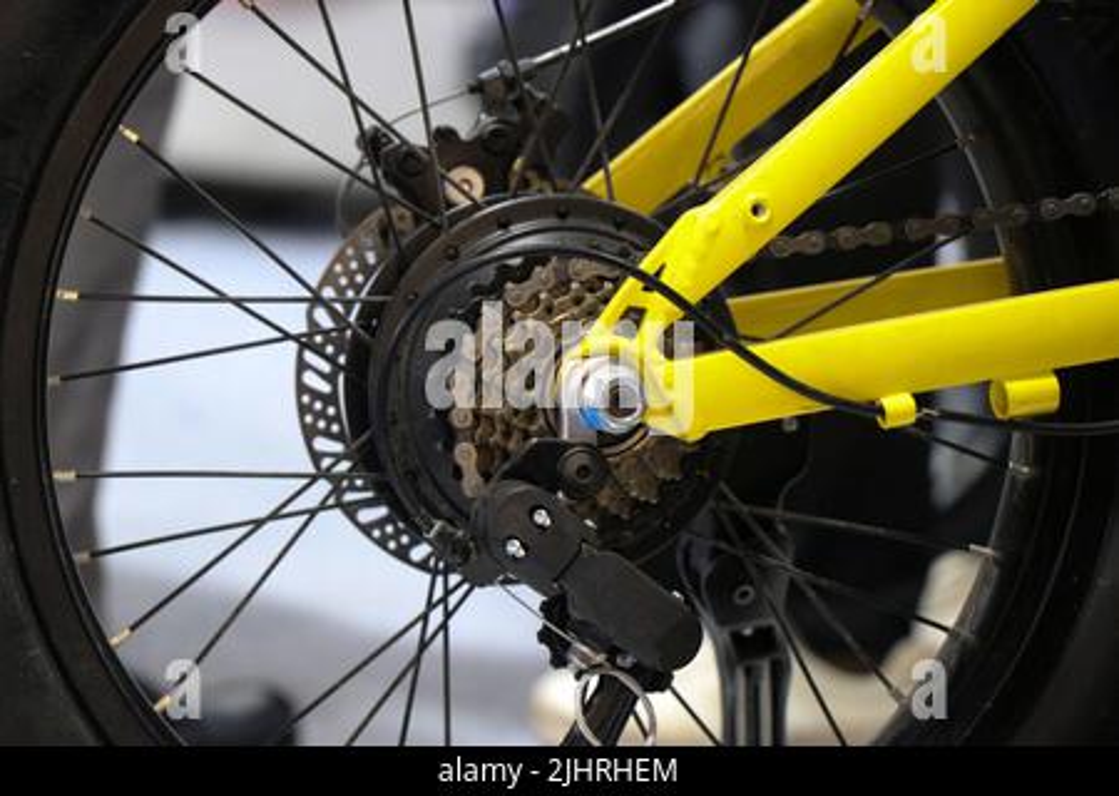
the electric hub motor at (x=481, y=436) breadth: 15.6 cm.
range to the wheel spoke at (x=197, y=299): 98.1 cm.
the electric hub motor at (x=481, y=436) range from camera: 94.0 cm.
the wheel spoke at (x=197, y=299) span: 13.2 cm.
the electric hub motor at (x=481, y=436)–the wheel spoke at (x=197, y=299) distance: 13.4 cm.
